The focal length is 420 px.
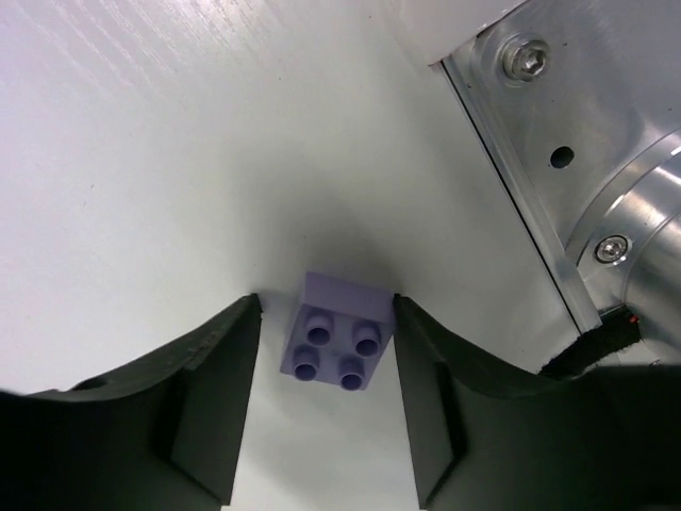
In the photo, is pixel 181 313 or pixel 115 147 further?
pixel 181 313

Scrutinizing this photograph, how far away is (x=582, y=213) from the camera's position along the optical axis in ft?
0.38

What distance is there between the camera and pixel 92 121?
117 millimetres

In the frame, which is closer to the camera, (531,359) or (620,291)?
(620,291)

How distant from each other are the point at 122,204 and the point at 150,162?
0.02 meters

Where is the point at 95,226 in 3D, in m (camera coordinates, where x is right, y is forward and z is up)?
(-0.081, 0.134, 0.010)

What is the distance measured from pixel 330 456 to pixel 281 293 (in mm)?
95

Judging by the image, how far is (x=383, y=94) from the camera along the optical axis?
116 millimetres

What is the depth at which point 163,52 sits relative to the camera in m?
0.11

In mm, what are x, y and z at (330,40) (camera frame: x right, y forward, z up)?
(-4, 109, 56)

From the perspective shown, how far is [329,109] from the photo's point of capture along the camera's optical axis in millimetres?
117

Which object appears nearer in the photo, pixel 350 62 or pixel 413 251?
pixel 350 62

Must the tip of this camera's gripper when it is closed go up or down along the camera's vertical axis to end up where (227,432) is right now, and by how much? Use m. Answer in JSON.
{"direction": "down", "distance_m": 0.028}

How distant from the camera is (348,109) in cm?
11.7

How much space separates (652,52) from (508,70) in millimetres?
30

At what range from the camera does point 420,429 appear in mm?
103

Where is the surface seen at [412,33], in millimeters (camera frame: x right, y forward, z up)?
(17, 105, 56)

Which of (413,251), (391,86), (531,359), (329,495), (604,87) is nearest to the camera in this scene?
(604,87)

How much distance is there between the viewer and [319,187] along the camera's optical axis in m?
0.13

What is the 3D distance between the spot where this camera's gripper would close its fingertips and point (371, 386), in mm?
47

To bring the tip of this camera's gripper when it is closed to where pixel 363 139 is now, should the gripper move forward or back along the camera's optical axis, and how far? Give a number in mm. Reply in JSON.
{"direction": "back", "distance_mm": 27}

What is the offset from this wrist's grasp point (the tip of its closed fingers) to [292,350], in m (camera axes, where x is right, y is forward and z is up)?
(-0.011, -0.009, -0.013)

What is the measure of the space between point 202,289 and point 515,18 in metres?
0.12

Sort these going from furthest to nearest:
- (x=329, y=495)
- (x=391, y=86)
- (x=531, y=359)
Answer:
(x=329, y=495) → (x=531, y=359) → (x=391, y=86)

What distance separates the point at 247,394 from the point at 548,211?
0.11 m

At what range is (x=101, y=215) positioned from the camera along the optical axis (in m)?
0.13

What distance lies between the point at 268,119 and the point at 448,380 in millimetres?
85
